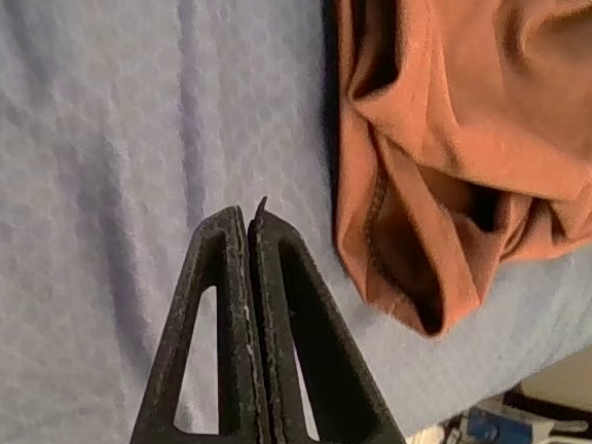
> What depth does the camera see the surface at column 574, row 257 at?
Close to 45.0 cm.
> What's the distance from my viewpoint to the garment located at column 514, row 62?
Somewhere near 32.7 cm.
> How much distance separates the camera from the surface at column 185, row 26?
20.0 cm.
